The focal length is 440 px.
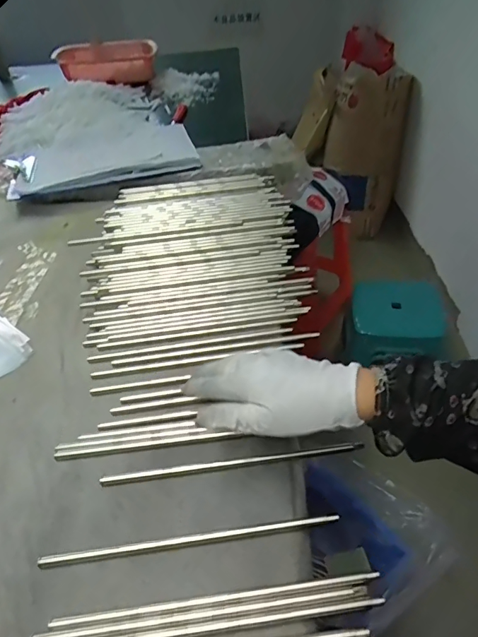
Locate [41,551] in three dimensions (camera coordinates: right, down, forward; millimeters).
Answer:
(-152, 180, 334)

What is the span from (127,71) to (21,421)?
1.237 metres

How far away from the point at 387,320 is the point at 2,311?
93.2cm

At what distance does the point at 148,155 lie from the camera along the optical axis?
80.0cm

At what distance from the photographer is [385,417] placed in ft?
1.018

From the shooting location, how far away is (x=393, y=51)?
2.002 meters

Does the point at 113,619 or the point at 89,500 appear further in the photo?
the point at 89,500

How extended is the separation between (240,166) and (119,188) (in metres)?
0.210

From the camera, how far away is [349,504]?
96.8cm

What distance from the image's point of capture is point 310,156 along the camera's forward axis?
2.243 m

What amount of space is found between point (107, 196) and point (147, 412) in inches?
19.49

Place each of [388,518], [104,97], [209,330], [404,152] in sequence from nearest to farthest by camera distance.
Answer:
[209,330] < [388,518] < [104,97] < [404,152]

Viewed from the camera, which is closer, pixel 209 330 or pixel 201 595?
pixel 201 595

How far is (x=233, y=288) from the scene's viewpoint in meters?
0.538

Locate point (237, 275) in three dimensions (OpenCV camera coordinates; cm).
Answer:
(-0.1, -5.3, 55.2)

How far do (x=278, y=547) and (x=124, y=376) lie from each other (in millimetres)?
236

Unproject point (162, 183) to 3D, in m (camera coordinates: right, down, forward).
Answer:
(-0.127, -0.223, 0.759)

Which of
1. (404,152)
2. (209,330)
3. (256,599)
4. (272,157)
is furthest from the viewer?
(404,152)

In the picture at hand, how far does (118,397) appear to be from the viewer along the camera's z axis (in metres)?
0.445

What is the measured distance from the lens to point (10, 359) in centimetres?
49.6

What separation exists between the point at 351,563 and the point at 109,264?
2.754ft

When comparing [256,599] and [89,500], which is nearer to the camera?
[256,599]

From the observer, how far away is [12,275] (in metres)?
0.646
